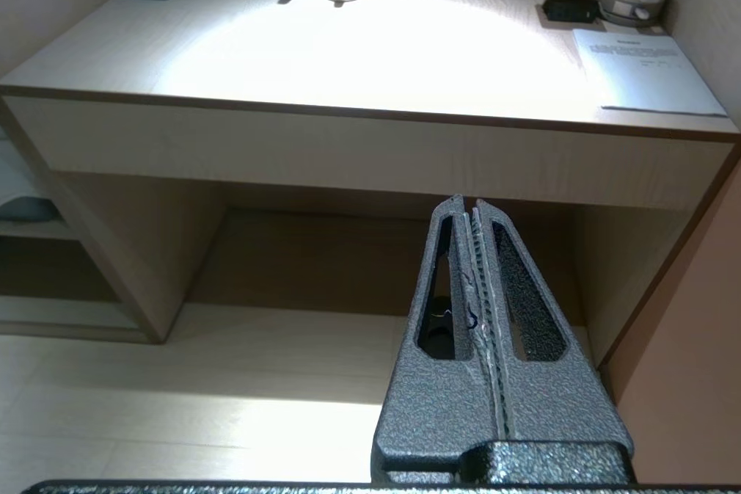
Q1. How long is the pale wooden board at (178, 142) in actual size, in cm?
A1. I make the pale wooden board at (178, 142) about 112.1 centimeters.

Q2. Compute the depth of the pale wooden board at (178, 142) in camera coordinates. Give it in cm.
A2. Somewhere near 77.1 centimeters.

